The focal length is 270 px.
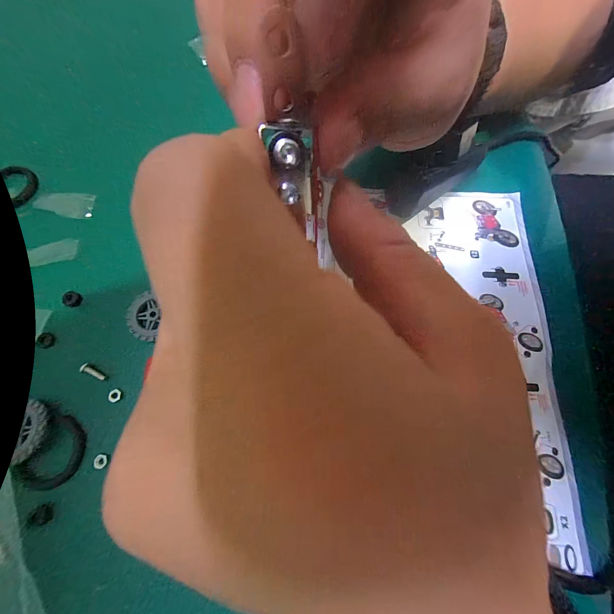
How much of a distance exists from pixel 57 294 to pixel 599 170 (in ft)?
2.84

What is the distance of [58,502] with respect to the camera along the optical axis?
0.15m

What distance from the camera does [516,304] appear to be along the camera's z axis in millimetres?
175

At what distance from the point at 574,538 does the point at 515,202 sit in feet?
0.66

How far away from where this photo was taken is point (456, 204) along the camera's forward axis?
200mm

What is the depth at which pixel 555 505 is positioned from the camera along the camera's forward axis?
143mm

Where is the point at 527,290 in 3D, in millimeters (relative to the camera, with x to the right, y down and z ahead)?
(142, -11, 177)

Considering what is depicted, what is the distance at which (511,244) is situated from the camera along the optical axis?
0.19 meters

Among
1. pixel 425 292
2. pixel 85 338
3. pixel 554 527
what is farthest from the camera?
pixel 85 338

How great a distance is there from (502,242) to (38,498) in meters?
0.32

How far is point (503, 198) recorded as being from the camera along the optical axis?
20.0cm

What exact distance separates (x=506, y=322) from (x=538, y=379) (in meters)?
0.04

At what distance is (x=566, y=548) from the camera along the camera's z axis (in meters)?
0.14

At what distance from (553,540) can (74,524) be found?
252mm

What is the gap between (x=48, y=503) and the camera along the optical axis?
0.485 ft

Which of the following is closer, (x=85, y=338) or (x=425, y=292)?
(x=425, y=292)

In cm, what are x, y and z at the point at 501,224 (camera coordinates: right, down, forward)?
(13.7, -5.8, 19.4)

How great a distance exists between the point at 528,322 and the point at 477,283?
38 mm

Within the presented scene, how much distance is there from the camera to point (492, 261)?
0.608 feet

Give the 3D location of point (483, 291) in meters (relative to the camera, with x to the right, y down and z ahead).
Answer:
(0.114, -0.010, 0.178)

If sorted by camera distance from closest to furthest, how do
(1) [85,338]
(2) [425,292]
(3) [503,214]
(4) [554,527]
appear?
(2) [425,292] < (4) [554,527] < (1) [85,338] < (3) [503,214]

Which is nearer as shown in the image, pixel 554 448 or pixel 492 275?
pixel 554 448
